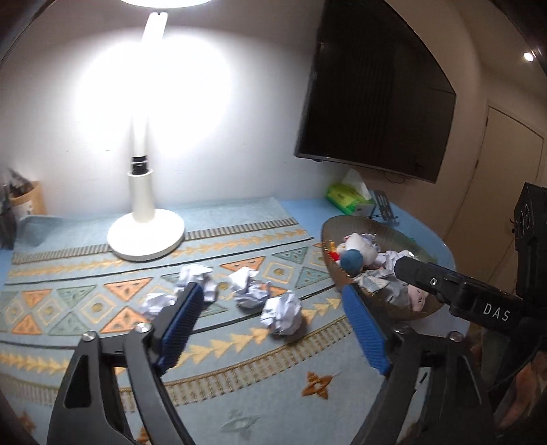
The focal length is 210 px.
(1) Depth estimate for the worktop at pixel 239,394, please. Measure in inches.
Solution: 6.6
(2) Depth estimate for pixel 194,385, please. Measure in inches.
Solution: 6.4
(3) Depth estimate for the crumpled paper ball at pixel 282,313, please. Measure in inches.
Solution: 8.7
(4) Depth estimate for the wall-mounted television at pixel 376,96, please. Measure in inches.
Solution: 15.7
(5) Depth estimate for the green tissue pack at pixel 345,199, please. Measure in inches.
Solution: 23.1
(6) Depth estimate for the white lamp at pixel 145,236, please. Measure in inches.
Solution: 12.7
